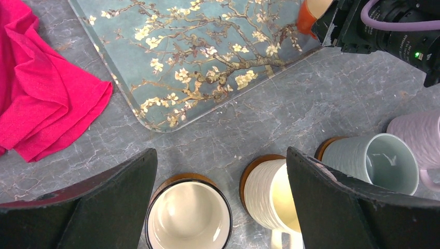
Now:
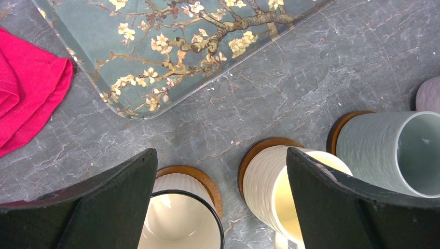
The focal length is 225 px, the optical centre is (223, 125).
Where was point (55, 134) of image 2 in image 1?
[90, 141]
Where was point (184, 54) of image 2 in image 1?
[200, 84]
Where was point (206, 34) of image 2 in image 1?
[218, 70]
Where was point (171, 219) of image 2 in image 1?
[182, 218]
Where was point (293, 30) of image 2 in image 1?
[285, 72]
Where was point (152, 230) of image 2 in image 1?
[165, 227]
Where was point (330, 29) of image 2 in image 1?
[313, 72]
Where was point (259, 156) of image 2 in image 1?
[258, 167]
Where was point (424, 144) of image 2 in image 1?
[389, 160]
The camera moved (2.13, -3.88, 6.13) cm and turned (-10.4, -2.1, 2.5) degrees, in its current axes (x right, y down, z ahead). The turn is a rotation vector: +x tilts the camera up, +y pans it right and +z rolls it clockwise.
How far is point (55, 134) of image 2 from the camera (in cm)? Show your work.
In image 1: (90, 141)
Lens distortion: small
Without the rotation = (90, 141) rotated by (10.4, 2.1, -2.5) degrees = (101, 106)
Parallax in x = 101 - 55 = 46 px
Pixels from centre = 101 - 223 = -122 px
Depth = (focal length * move right - pixels from centre * move ahead) / parallax = (225 * 2.13 - (-122) * 6.13) / 46 = (479.25 - (-747.86)) / 46 = 1227.11 / 46 = 26.7 cm
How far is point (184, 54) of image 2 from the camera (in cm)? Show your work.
In image 1: (200, 84)
Lens distortion: small
Without the rotation = (200, 84) rotated by (10.4, 2.1, -2.5) degrees = (205, 41)
Parallax in x = 205 - 184 = 21 px
Pixels from centre = 205 - 223 = -18 px
Depth = (focal length * move right - pixels from centre * move ahead) / parallax = (225 * 2.13 - (-18) * 6.13) / 21 = (479.25 - (-110.34)) / 21 = 589.59 / 21 = 28.1 cm
